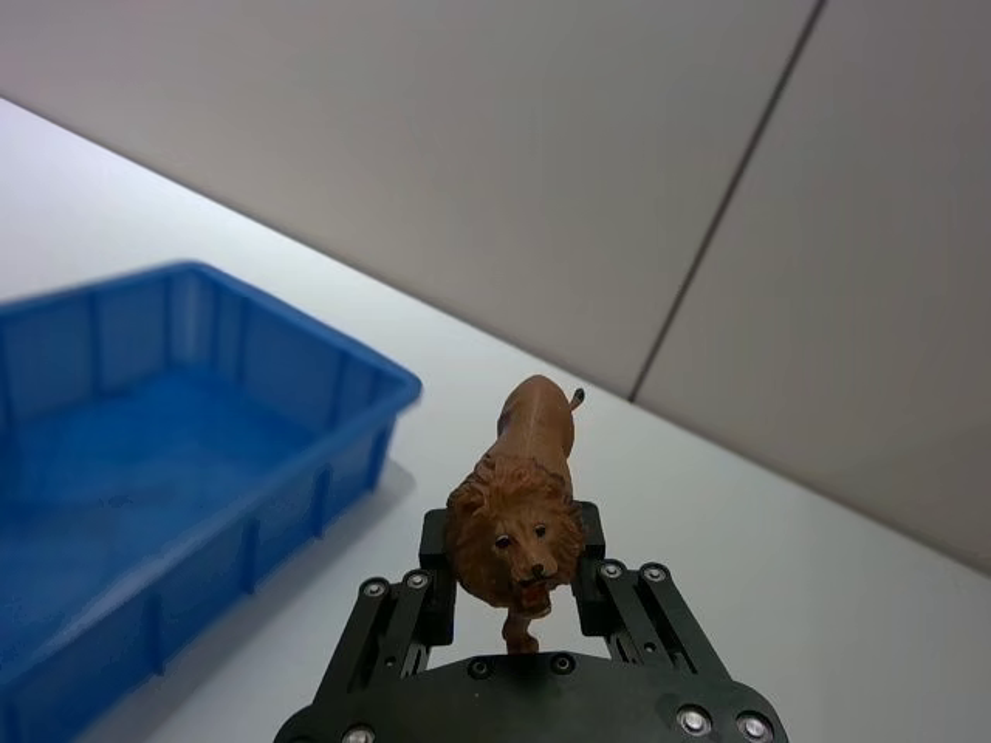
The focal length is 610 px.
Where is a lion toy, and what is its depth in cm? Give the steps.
Pixel: (524, 499)
Endpoints: (447, 515), (579, 512)
Size in the image = √((579 - 447)² + (515 - 512)²) = 132 px
True size ≈ 3.2 cm
Depth = focal length × true size / size in the image = 610 × 3.2 / 132 = 14.8 cm
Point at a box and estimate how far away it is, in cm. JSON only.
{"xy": [234, 465], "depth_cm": 33.7}
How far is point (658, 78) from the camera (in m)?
0.444
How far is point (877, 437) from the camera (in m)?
0.464
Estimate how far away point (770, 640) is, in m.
0.342
